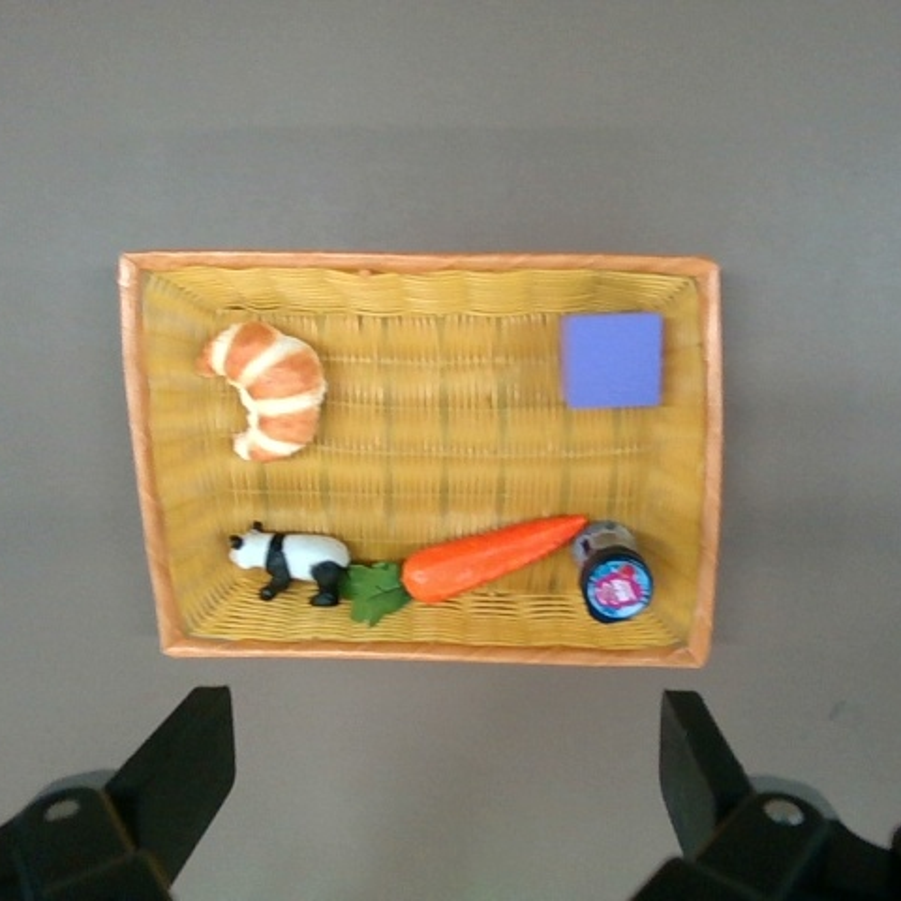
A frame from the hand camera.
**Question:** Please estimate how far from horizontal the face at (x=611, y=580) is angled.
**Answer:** about 6°

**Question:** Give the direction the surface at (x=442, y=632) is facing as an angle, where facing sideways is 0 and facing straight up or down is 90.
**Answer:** about 17°

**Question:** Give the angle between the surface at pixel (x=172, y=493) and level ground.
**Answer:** about 70°

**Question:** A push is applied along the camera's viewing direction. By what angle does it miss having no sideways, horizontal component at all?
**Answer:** about 10°

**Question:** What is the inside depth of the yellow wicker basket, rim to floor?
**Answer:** about 6.4 cm

